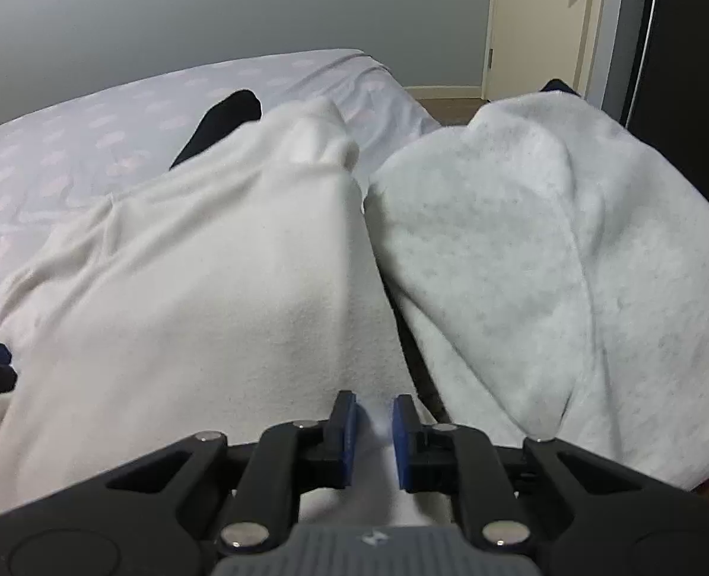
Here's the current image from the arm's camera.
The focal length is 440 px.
**Question:** Depth estimate for the spot at (x=464, y=111), please. A rough figure will do.
**Answer:** Estimated at 2177 mm.

**Question:** Can you tell me whether the spot at (x=32, y=245) or the spot at (x=646, y=110) is closer to the camera?
**Answer:** The spot at (x=32, y=245) is closer to the camera.

**Question:** Depth to the spot at (x=382, y=385), please. A rough figure will do.
**Answer:** It's about 160 mm away.

**Question:** Say how far the spot at (x=646, y=110) is from the spot at (x=32, y=245). A rough figure will do.
**Answer:** Around 1837 mm.

**Question:** What's the depth to the spot at (x=576, y=21)? A rough figure will do.
**Answer:** Around 1391 mm.

**Question:** Find the distance between the spot at (x=576, y=21) and the spot at (x=382, y=385). A rough figure will do.
**Answer:** Just about 1878 mm.

**Question:** So how far is the spot at (x=464, y=111) from the spot at (x=295, y=167)? A rough figure will do.
**Answer:** My estimate is 2221 mm.

**Question:** camera to the spot at (x=216, y=210) distance pls
A rough figure will do.
**Answer:** I'd say 225 mm.

